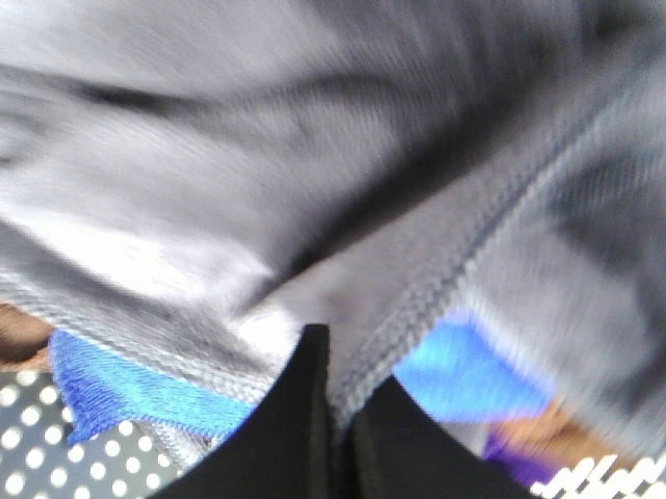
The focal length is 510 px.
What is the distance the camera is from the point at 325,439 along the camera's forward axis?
74 mm

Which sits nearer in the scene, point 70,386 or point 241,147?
point 241,147

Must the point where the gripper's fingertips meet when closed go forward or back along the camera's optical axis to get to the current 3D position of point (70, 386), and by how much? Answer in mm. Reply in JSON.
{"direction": "forward", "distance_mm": 64}

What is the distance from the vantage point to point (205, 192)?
0.152 m

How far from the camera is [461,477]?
2.45 inches

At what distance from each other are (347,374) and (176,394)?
0.372ft

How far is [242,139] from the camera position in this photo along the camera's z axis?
0.148 metres

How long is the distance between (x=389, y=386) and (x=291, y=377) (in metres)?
0.017

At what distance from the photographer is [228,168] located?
150 millimetres

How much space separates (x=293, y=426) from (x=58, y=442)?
0.472ft

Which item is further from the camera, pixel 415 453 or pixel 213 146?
pixel 213 146

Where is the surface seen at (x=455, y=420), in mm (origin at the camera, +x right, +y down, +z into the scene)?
(44, 68, 182)

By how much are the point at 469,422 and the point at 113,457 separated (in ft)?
0.433

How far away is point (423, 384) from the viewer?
0.583 ft

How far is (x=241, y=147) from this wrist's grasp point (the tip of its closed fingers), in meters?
0.067

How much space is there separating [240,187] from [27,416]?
0.361ft

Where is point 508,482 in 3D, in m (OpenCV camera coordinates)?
(0.021, 0.030, 0.061)

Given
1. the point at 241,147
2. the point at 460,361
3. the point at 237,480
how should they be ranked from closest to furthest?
the point at 237,480 < the point at 241,147 < the point at 460,361

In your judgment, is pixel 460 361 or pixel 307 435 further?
pixel 460 361

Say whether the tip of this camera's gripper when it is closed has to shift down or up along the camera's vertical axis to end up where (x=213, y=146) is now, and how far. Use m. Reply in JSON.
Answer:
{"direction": "up", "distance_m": 0.055}

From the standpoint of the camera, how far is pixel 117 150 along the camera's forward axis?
0.492ft

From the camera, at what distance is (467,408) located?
0.178m

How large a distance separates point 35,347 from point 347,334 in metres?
0.133

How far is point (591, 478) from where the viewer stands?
0.200m

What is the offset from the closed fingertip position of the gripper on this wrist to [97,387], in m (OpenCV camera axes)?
(-0.084, 0.026, 0.065)

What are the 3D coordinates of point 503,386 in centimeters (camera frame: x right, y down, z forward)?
(5.8, 5.3, 17.3)

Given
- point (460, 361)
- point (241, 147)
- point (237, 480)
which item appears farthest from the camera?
point (460, 361)
